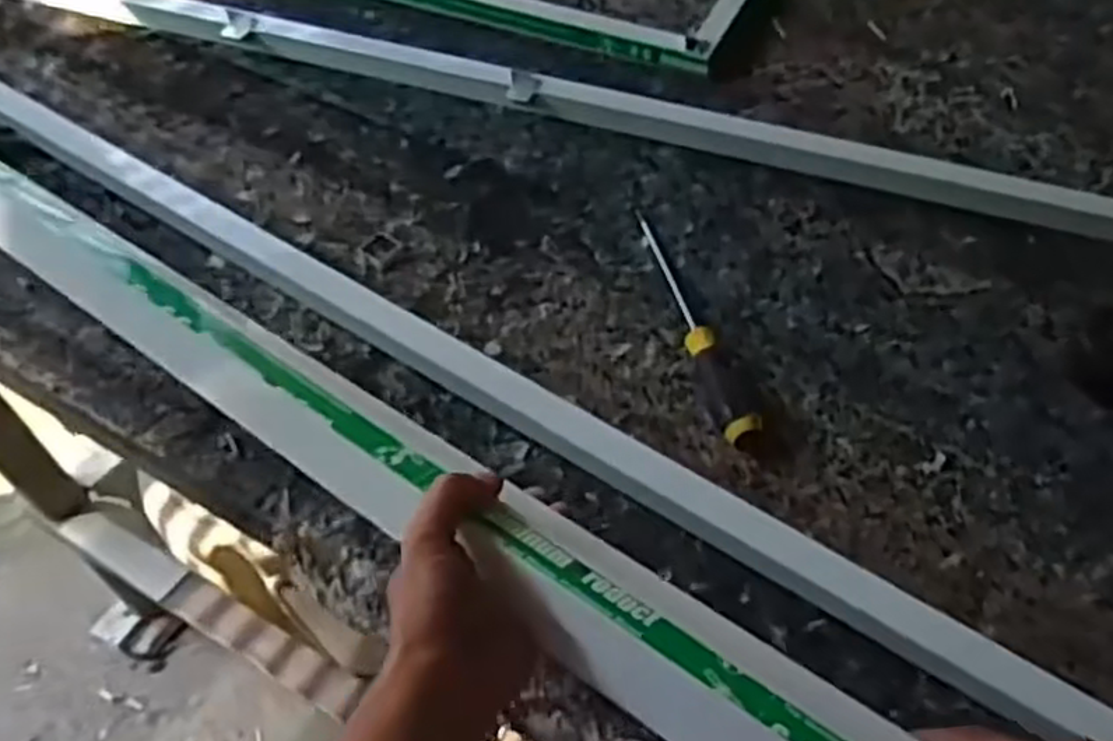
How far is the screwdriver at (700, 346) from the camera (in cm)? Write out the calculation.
Opposite edges: (641, 212), (754, 453)
Physical span parallel to the image plane ≈ 19.9 cm
Span in the image = sqrt((754 - 641)^2 + (453 - 212)^2) = 266 px
Focal length ≈ 930 px
Depth = focal length * physical span / span in the image = 930 * 19.9 / 266 = 69.6 cm
